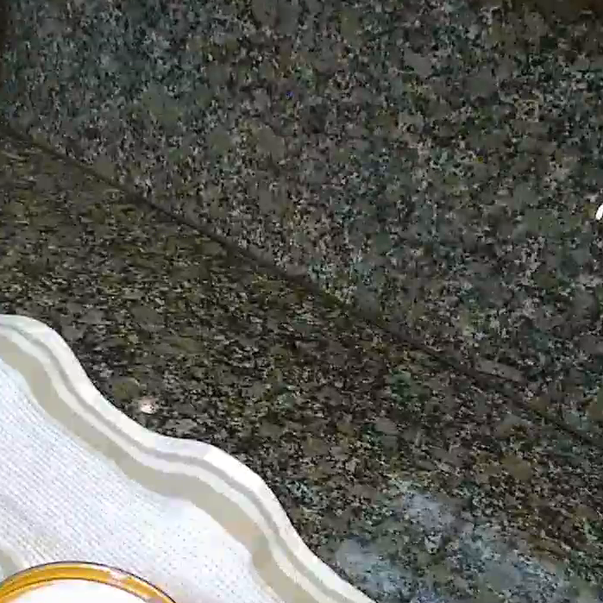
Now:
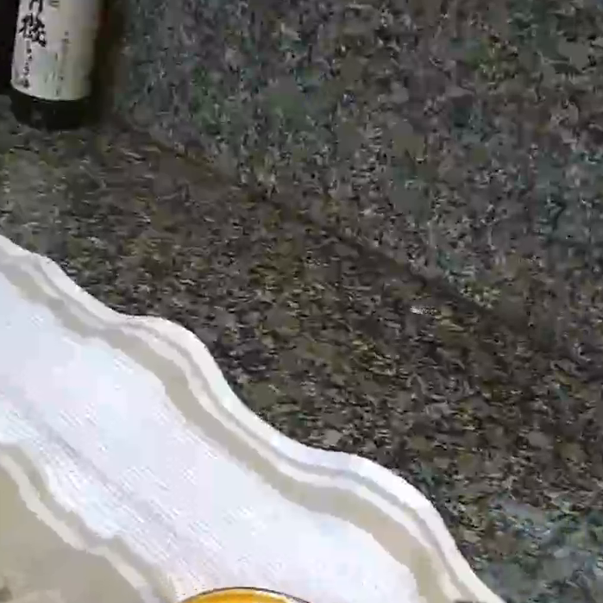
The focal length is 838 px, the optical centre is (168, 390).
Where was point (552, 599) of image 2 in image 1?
[383, 571]
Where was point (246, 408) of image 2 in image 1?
[105, 400]
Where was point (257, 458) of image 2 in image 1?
[113, 447]
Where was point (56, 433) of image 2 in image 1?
out of view
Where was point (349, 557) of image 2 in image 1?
[193, 538]
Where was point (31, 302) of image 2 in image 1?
out of view
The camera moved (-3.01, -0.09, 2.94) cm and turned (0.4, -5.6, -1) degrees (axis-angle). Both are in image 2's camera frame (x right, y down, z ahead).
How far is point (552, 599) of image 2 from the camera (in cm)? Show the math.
Match in image 1: (383, 571)
Lens distortion: too large to triangulate
Estimated depth ≈ 36.8 cm
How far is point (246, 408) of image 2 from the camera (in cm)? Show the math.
Match in image 1: (105, 400)
Lens distortion: small
With the camera's turn undone = (105, 400) rotated by (-0.4, 5.6, 1) degrees = (187, 405)
Parallax in x = 187 - 246 = -59 px
Pixels from centre = 187 - 168 = 19 px
Depth = (focal length * move right - pixels from centre * move ahead) / parallax = (838 * (-3.01) - 19 * 2.94) / (-59) = (-2522.38 - 55.86) / (-59) = -2578.24 / (-59) = 43.7 cm
